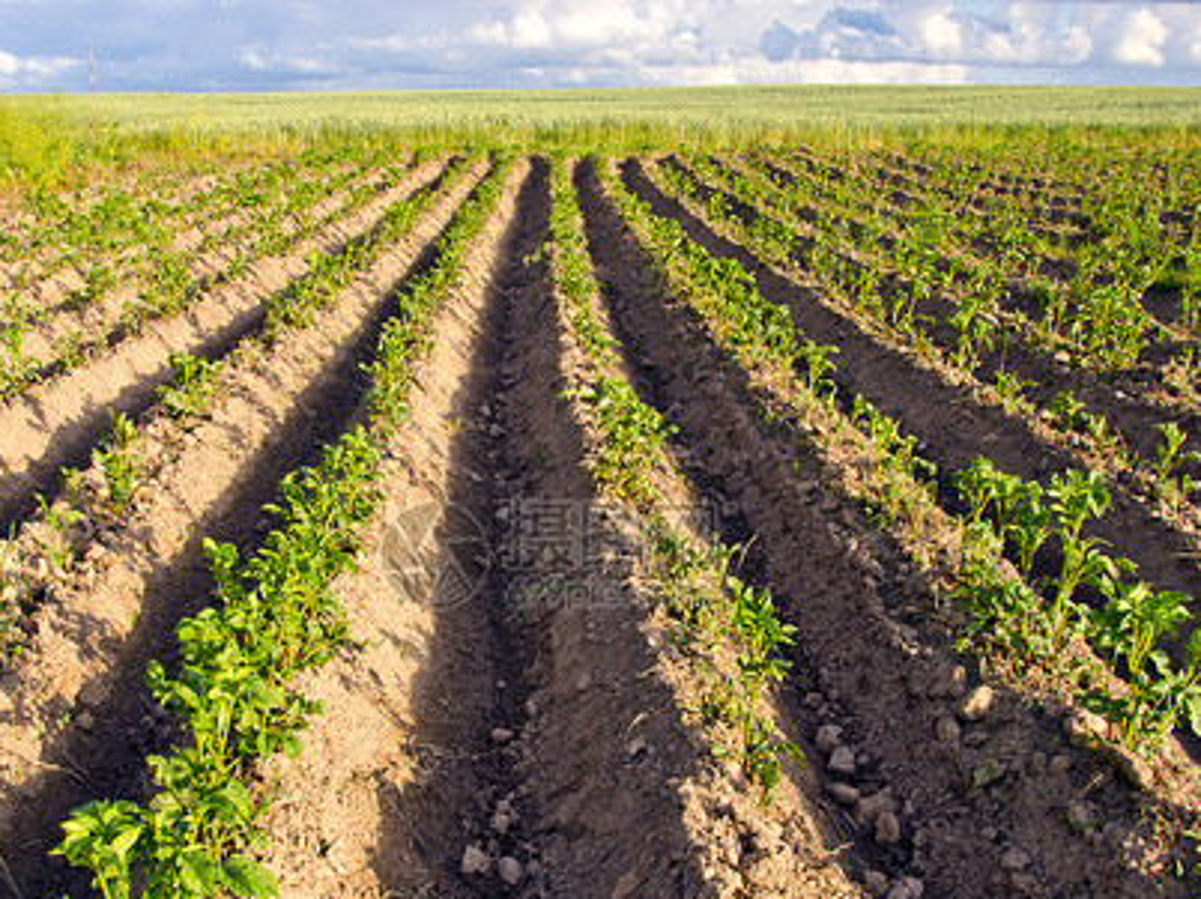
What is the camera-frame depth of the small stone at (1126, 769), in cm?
412.9
